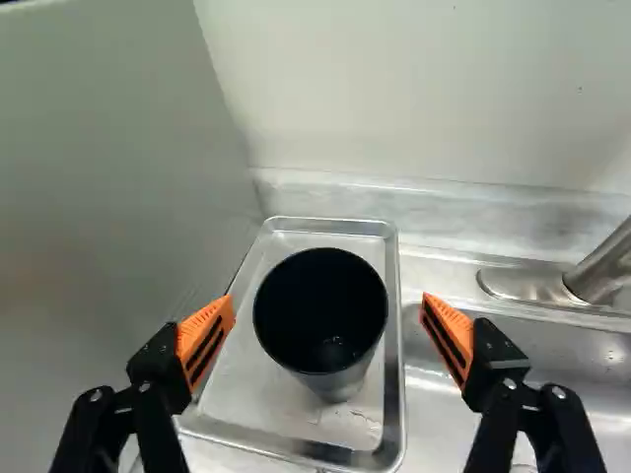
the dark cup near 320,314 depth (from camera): 230mm.
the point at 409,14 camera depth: 235mm.
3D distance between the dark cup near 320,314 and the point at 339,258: 77mm.
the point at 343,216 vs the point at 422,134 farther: The point at 343,216.
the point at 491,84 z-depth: 262mm.
